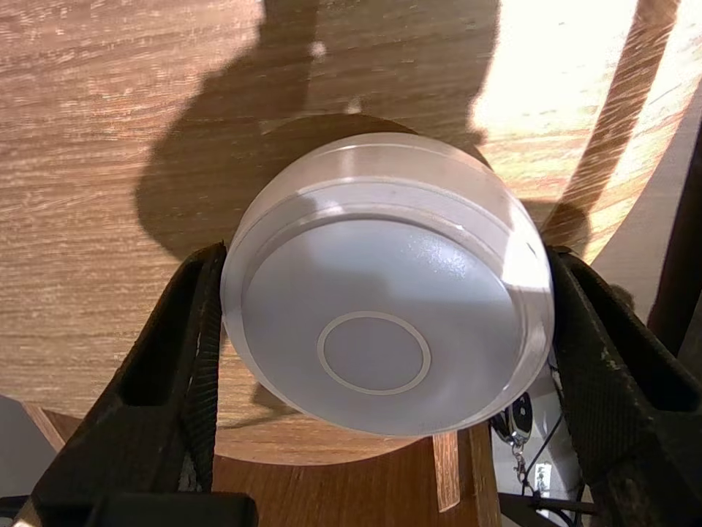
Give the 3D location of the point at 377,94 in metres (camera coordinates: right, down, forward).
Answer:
(0.007, -0.044, 0.123)

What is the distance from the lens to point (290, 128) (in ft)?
0.43

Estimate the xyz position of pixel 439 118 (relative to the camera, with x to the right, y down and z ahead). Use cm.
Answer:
(2.3, -3.8, 12.4)

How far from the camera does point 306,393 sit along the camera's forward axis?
11.4 cm

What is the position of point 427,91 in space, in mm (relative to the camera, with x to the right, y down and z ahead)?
(19, -44, 121)

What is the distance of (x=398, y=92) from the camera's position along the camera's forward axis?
122mm

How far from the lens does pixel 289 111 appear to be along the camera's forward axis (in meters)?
0.13

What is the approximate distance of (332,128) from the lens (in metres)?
0.13

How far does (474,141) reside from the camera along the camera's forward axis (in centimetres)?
12.7

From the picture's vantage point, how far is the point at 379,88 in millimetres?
122

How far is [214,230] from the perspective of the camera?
0.495 ft

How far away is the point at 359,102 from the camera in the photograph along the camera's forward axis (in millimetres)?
125
